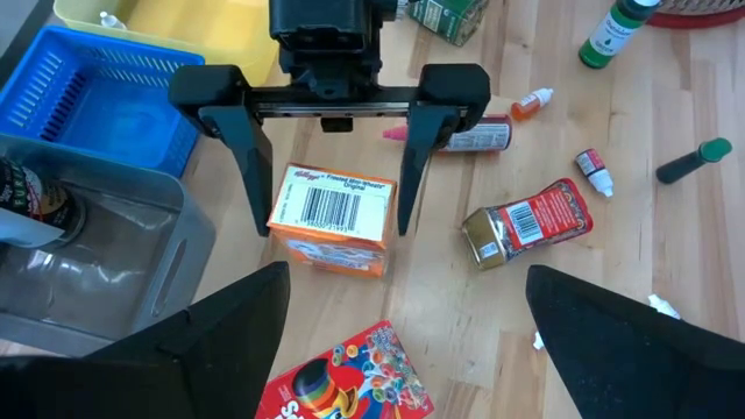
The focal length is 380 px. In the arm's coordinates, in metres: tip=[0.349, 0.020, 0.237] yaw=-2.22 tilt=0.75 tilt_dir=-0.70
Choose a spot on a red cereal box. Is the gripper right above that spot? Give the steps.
Red cereal box: pixel (331, 390)
Going straight down, the gripper lands at: (379, 337)
Error right in the image ≈ -0.034 m
Error up in the image ≈ -0.036 m
Image right, in the arm's axes = (cos(yaw), sin(yaw)) = (cos(-2.22), sin(-2.22)) = (-0.605, -0.797)
Image up, in the arm's axes = (-sin(yaw), cos(yaw)) = (0.797, -0.605)
Move = error right * image right + error up * image up = -0.034 * (-0.605, -0.797) + (-0.036) * (0.797, -0.605) = (-0.008, 0.049) m
Goal = tip + move = (0.349, 0.020) + (-0.008, 0.049) = (0.341, 0.069) m
Distance to move = sqrt((-0.008)^2 + 0.049^2) = 0.050 m
Lined up (within 0.02 m)? 0.050 >= 0.02, so no
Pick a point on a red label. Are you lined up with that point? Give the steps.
Red label: pixel (536, 221)
Going straight down, the gripper lands at: (379, 337)
Error right in the image ≈ 0.117 m
Error up in the image ≈ 0.080 m
Image right, in the arm's axes = (cos(yaw), sin(yaw)) = (cos(-2.22), sin(-2.22)) = (-0.605, -0.797)
Image up, in the arm's axes = (-sin(yaw), cos(yaw)) = (0.797, -0.605)
Move = error right * image right + error up * image up = 0.117 * (-0.605, -0.797) + 0.080 * (0.797, -0.605) = (-0.007, -0.142) m
Goal = tip + move = (0.349, 0.020) + (-0.007, -0.142) = (0.342, -0.122) m
Distance to move = sqrt((-0.007)^2 + (-0.142)^2) = 0.142 m
Lined up (within 0.02 m)? 0.142 >= 0.02, so no
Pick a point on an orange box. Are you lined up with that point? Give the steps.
Orange box: pixel (331, 219)
Going straight down, the gripper lands at: (379, 337)
Error right in the image ≈ -0.031 m
Error up in the image ≈ 0.052 m
Image right, in the arm's axes = (cos(yaw), sin(yaw)) = (cos(-2.22), sin(-2.22)) = (-0.605, -0.797)
Image up, in the arm's axes = (-sin(yaw), cos(yaw)) = (0.797, -0.605)
Move = error right * image right + error up * image up = -0.031 * (-0.605, -0.797) + 0.052 * (0.797, -0.605) = (0.060, -0.007) m
Goal = tip + move = (0.349, 0.020) + (0.060, -0.007) = (0.409, 0.013) m
Distance to move = sqrt(0.060^2 + (-0.007)^2) = 0.060 m
Lined up (within 0.02 m)? 0.060 >= 0.02, so no
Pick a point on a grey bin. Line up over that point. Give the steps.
Grey bin: pixel (87, 291)
Going straight down, the gripper lands at: (379, 337)
Error right in the image ≈ -0.248 m
Error up in the image ≈ 0.040 m
Image right, in the arm's axes = (cos(yaw), sin(yaw)) = (cos(-2.22), sin(-2.22)) = (-0.605, -0.797)
Image up, in the arm's axes = (-sin(yaw), cos(yaw)) = (0.797, -0.605)
Move = error right * image right + error up * image up = -0.248 * (-0.605, -0.797) + 0.040 * (0.797, -0.605) = (0.182, 0.173) m
Goal = tip + move = (0.349, 0.020) + (0.182, 0.173) = (0.531, 0.193) m
Distance to move = sqrt(0.182^2 + 0.173^2) = 0.251 m
Lined up already (within 0.02 m)? 0.251 >= 0.02, so no
